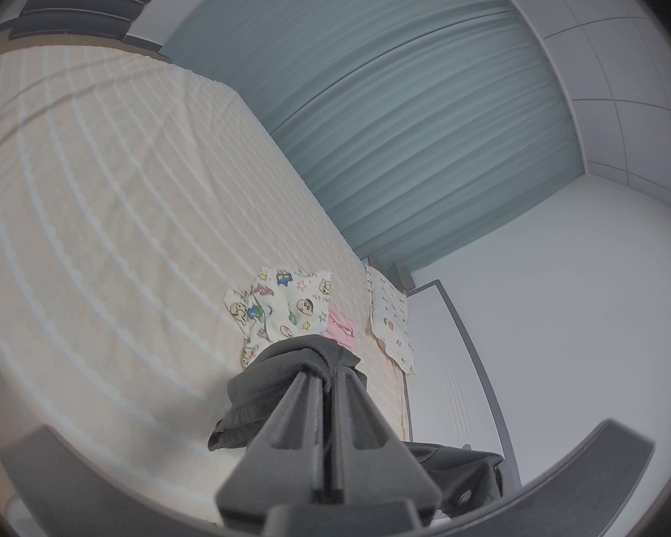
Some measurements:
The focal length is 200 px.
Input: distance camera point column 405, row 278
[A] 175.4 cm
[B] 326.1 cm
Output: [A] 175.4 cm
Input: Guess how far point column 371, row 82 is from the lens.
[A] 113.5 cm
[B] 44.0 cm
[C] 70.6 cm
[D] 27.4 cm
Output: [A] 113.5 cm
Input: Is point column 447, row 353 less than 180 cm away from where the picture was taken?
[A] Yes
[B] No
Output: [A] Yes
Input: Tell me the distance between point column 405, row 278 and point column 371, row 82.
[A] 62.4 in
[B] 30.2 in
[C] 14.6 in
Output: [A] 62.4 in
